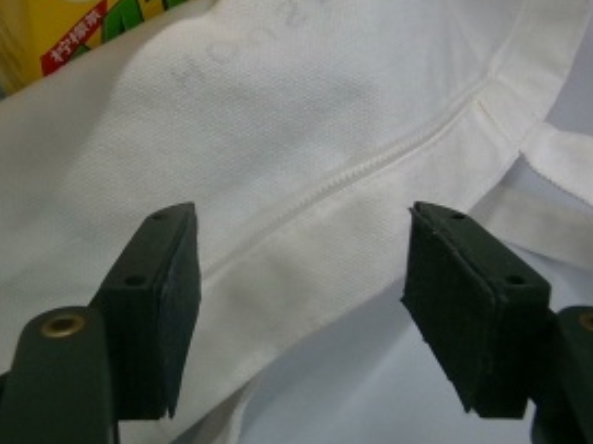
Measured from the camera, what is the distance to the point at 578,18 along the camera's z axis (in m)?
0.217

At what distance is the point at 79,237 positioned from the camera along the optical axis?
0.120m

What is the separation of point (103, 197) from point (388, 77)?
0.094 m

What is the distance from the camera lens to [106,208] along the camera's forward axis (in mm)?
128

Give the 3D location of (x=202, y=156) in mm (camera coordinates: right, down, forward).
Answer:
(-28, -19, 136)

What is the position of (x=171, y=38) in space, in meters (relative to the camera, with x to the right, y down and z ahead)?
(-0.037, -0.054, 0.135)

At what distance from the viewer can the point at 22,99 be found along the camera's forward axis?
13.0 centimetres

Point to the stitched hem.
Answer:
(342, 180)

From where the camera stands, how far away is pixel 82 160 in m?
0.130

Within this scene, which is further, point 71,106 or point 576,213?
point 576,213

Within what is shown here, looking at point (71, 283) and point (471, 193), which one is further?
point (471, 193)

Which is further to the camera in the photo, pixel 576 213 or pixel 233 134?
pixel 576 213

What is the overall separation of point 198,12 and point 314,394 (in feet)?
0.441

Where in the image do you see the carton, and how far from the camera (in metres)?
[79,1], 0.123 metres

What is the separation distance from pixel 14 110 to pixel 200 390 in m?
0.095

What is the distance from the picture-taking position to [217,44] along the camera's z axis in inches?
5.33

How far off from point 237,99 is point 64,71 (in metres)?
0.052

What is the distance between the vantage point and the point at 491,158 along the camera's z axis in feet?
0.592

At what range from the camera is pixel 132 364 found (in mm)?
68
